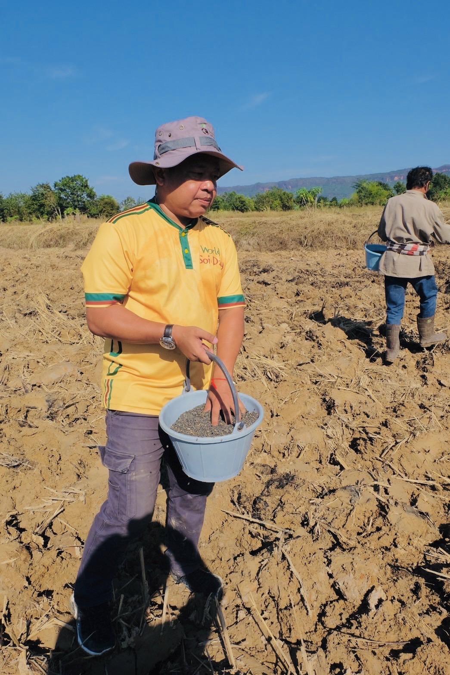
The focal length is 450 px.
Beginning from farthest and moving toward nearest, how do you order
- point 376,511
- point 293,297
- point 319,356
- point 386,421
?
point 293,297 → point 319,356 → point 386,421 → point 376,511

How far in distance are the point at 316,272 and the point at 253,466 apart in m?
6.10

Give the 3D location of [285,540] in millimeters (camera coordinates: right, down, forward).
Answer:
(310, 1037, 2279)

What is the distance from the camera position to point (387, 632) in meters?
1.81

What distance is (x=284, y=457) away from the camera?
9.89 ft

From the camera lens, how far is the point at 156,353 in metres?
1.66

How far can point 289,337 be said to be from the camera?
16.4ft

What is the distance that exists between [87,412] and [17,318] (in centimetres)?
308

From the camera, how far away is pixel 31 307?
653 cm

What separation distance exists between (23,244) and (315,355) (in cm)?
1477

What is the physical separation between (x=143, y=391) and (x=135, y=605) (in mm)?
1116

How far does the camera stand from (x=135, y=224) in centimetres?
154

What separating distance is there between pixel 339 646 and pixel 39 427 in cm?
243

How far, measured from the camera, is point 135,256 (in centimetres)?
154

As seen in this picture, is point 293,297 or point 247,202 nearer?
point 293,297

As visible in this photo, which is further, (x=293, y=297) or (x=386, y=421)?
(x=293, y=297)

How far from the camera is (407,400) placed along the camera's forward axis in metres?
3.63

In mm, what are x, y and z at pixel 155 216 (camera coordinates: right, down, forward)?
(-250, -435, 1601)

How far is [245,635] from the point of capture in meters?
1.91

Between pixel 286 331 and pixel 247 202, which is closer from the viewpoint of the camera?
pixel 286 331

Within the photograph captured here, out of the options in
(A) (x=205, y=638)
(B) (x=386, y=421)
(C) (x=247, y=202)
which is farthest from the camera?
(C) (x=247, y=202)

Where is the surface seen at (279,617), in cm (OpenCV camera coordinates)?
(24, 123, 195)

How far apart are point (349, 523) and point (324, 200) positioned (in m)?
33.2
